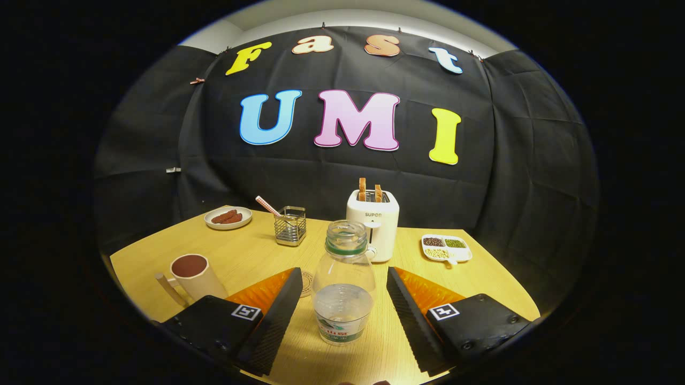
### If I'm looking through this camera, how far away is the point at (x=436, y=277), in centimetres? Use a full sentence.
Relative to the camera, the point at (x=436, y=277) sits at a depth of 32.4cm.

### What's the depth to the wooden table at (x=481, y=278), in centimetres? Use a full sentence.
The wooden table at (x=481, y=278) sits 28.8cm from the camera.

### the depth at the round coaster at (x=306, y=283), in centimetres? Use a full sentence.
The round coaster at (x=306, y=283) is at a depth of 28.5cm.

### How far back from the lens is the white toaster at (x=373, y=224), in centimetres? Use a full sentence.
The estimated depth of the white toaster at (x=373, y=224) from the camera is 34.9cm.

### How far away does the point at (x=424, y=203) sit from the point where this was shot, in centimetres? Use a full sentence.
The camera is separated from the point at (x=424, y=203) by 69.9cm.

